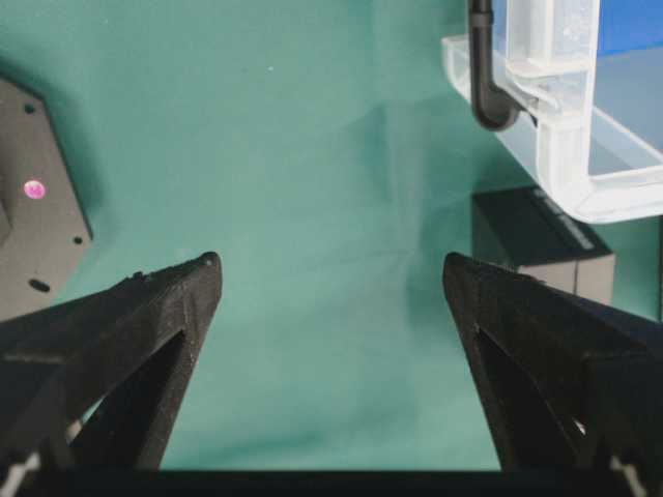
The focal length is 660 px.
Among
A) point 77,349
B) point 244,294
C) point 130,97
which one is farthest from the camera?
point 244,294

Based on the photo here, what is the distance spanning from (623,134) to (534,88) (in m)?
0.086

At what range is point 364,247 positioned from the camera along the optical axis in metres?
0.427

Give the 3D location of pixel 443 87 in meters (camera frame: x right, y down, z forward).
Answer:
(0.070, -0.090, 0.377)

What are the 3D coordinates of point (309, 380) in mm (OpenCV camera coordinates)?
(-9, 100, 481)

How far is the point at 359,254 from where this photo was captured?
16.88 inches

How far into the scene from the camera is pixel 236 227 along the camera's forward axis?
1.341 feet

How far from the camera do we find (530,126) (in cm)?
26.7

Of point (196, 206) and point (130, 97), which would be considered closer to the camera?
point (130, 97)

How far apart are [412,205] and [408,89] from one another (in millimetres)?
75

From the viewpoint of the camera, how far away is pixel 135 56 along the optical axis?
1.147ft

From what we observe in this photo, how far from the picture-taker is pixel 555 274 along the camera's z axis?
350 mm

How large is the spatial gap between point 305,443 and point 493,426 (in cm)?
40.4

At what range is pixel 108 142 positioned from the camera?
372 mm

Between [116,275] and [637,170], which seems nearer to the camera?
[637,170]

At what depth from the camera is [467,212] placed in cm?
42.2

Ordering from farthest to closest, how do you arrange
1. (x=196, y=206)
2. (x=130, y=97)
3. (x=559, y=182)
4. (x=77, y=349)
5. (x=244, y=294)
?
(x=244, y=294), (x=196, y=206), (x=130, y=97), (x=559, y=182), (x=77, y=349)

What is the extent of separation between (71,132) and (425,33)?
20.3cm

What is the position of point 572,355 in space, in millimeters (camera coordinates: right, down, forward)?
(36, 16, 95)

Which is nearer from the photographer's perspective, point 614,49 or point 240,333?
point 614,49

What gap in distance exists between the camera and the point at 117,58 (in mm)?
349

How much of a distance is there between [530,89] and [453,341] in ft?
0.933

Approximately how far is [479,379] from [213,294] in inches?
2.66
